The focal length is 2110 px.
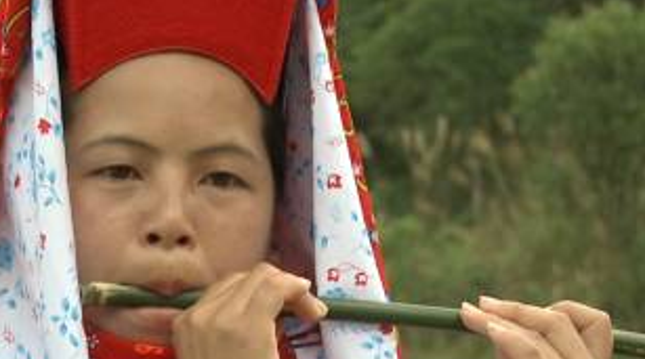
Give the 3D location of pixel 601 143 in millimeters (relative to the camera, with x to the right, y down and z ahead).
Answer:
(1628, -208, 12298)

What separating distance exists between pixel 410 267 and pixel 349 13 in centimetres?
510

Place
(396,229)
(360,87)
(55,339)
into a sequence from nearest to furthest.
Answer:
(55,339)
(396,229)
(360,87)

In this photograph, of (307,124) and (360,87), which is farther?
(360,87)

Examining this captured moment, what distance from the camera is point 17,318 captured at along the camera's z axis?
2.13 m

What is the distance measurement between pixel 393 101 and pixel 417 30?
574 mm

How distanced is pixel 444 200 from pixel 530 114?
2.63 m

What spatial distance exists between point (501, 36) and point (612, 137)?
334 centimetres

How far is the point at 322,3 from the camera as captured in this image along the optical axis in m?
2.26

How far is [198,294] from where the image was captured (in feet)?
6.82

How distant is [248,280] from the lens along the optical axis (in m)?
2.05

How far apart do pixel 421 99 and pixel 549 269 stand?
3.93 metres

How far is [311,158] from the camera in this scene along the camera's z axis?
7.48 feet

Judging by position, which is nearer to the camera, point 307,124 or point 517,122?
point 307,124

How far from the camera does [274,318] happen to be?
2.04 m

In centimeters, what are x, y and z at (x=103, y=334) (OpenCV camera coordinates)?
(-22, 16, 212)

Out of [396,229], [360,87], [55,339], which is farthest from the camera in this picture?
[360,87]

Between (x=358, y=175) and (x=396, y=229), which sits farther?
(x=396, y=229)

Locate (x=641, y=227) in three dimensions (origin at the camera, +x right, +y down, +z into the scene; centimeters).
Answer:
(178, 27, 1176)

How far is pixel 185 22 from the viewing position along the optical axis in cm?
215

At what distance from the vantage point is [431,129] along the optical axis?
1566cm

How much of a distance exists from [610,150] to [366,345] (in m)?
10.3

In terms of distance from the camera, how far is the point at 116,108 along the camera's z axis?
6.97ft
